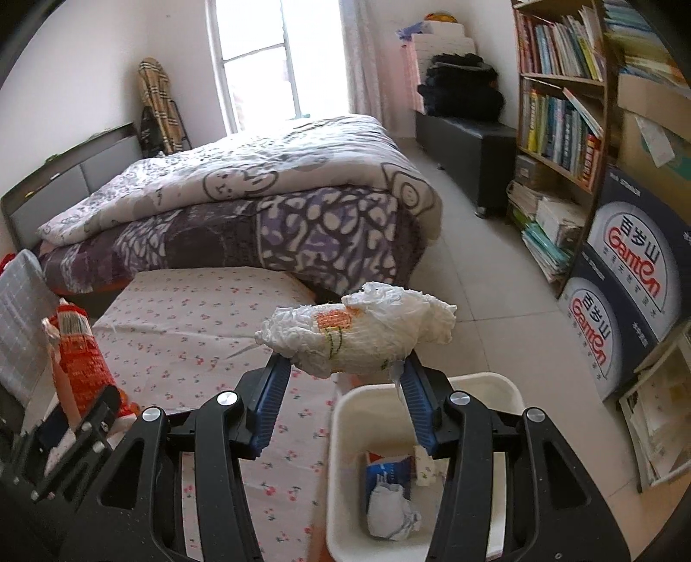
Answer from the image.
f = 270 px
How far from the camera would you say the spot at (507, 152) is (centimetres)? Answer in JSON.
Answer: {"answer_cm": 80.8}
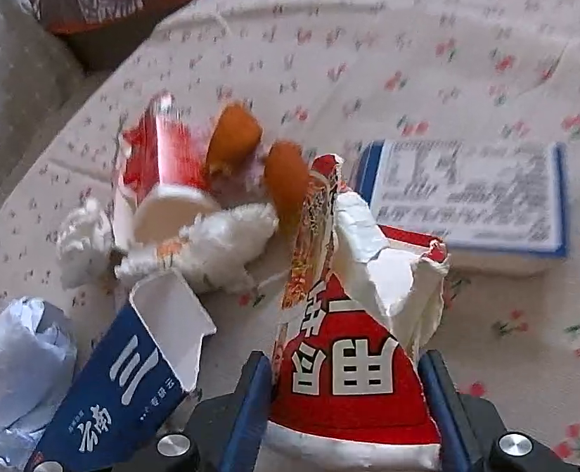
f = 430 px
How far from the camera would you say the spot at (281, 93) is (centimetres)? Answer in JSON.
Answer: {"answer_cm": 28.1}
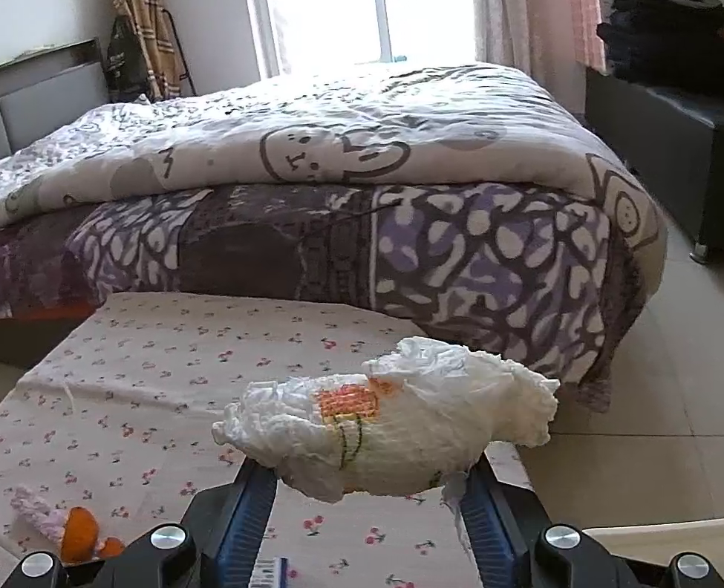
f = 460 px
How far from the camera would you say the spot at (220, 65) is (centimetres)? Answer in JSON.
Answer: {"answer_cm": 240.8}
